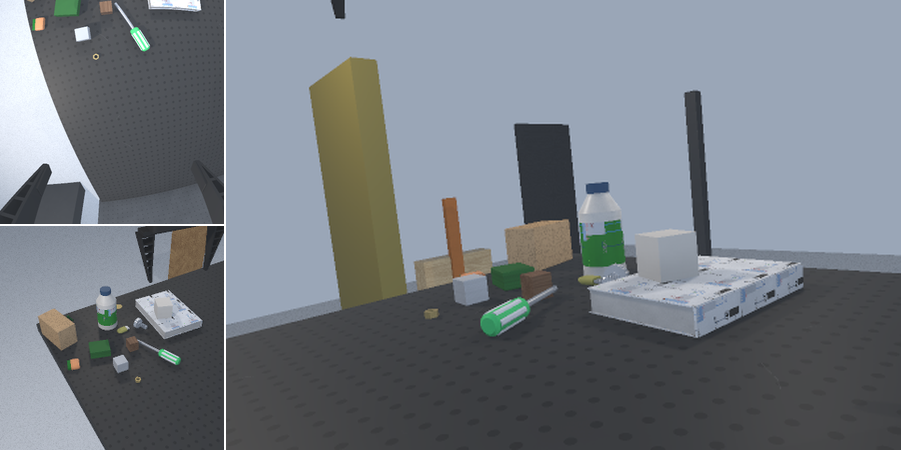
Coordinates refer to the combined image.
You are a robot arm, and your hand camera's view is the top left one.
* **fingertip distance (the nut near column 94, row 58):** 11.8 inches
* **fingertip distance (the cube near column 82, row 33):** 11.7 inches
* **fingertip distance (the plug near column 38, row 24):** 14.6 inches
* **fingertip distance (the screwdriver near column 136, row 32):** 11.8 inches
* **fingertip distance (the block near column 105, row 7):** 12.4 inches
